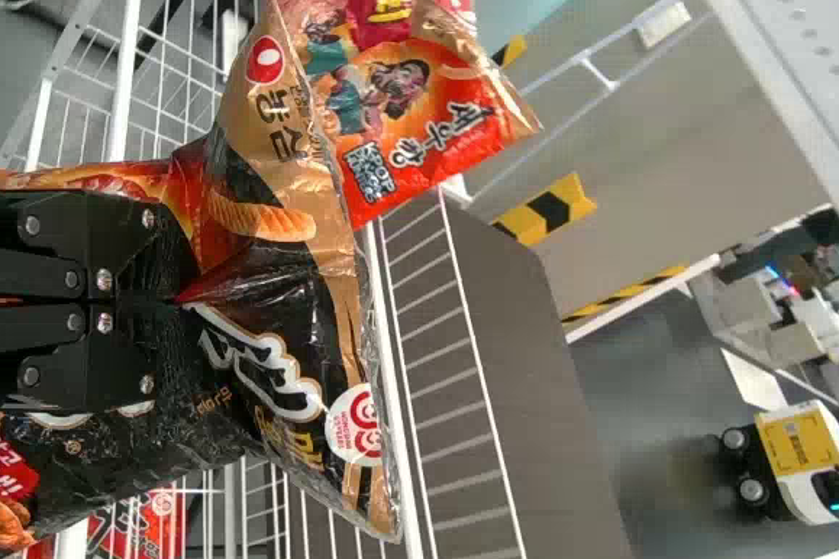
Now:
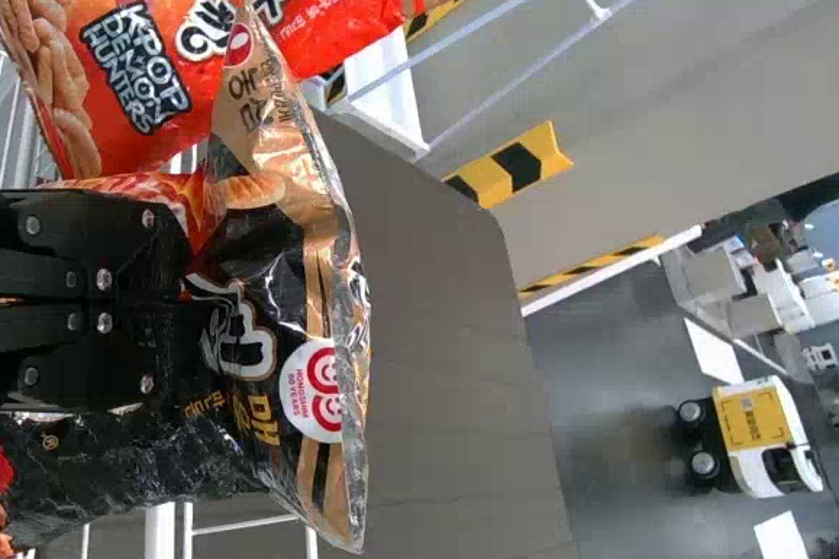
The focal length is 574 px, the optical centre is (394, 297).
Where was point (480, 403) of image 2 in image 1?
[535, 394]
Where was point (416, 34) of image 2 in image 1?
hidden
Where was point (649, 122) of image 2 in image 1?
[660, 169]
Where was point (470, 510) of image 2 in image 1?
[533, 472]
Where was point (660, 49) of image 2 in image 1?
[663, 110]
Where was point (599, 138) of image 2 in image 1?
[618, 184]
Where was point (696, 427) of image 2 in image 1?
[741, 455]
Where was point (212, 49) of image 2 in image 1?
[407, 163]
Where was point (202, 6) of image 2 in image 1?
[401, 142]
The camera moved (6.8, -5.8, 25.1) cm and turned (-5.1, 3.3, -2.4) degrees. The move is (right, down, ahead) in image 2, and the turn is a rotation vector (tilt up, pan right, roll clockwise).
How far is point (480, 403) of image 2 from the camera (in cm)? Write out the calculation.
Match in image 1: (535, 394)
Lens distortion: small
Without the rotation = (535, 394) rotated by (5.1, -3.3, 2.4) degrees = (496, 346)
Disparity in y = 346 - 403 = -57 px
Pixels from centre = 346 - 297 = 49 px
Depth = (focal length · move down - pixels from centre · move ahead) / disparity = (574 · (-5.8) - 49 · 25.1) / (-57) = (-3329.2 - 1229.9) / (-57) = -4559.1 / (-57) = 80.0 cm
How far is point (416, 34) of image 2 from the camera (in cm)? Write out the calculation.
Match in image 1: hidden, so can't triangulate
Estimated depth ≈ 176.3 cm
